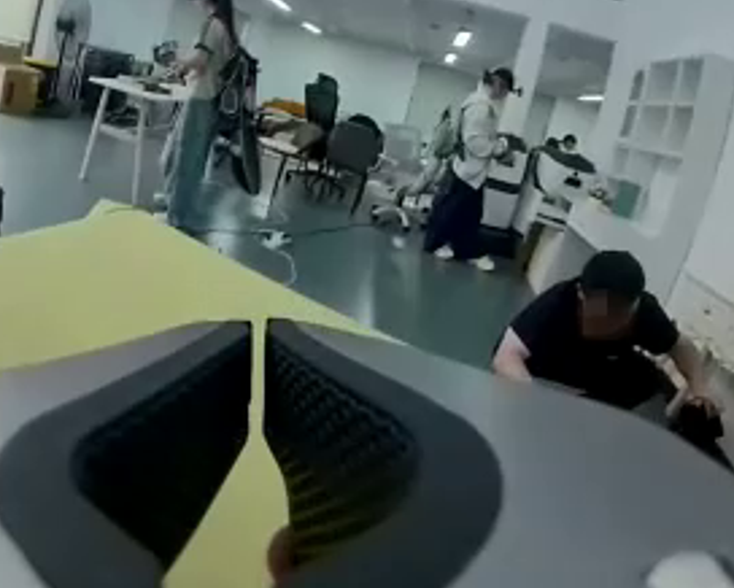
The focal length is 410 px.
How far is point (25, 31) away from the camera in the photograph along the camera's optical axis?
2.92 meters

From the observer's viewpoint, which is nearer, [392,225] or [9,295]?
[9,295]

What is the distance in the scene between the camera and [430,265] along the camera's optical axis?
313.5 centimetres

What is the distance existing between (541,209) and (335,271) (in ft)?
5.25

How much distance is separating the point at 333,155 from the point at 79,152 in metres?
2.19

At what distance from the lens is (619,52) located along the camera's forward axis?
335.5 cm

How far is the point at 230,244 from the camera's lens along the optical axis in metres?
2.36

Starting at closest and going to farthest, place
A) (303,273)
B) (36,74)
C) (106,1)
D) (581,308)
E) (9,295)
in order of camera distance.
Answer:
(9,295) < (581,308) < (303,273) < (36,74) < (106,1)

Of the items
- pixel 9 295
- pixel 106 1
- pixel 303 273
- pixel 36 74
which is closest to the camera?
pixel 9 295

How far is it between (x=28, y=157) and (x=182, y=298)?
290.5 centimetres

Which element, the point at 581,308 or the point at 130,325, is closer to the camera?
the point at 130,325

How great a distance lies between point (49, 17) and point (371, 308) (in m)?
4.64

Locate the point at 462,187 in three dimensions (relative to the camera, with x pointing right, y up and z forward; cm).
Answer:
(75.8, 78.0, 316.4)

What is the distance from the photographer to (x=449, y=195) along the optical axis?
3222 millimetres

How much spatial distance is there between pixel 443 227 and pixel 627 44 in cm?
251.4

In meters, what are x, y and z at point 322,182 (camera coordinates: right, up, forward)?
(-0.449, 1.157, 4.243)

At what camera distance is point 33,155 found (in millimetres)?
2331

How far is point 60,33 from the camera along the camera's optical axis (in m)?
2.77

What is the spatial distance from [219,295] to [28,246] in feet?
1.00

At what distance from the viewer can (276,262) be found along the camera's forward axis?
2.37 meters

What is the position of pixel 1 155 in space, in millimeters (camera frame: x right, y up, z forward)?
(-2598, 779, 2093)

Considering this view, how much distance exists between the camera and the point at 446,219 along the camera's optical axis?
129.68 inches

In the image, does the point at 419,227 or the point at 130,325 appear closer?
the point at 130,325
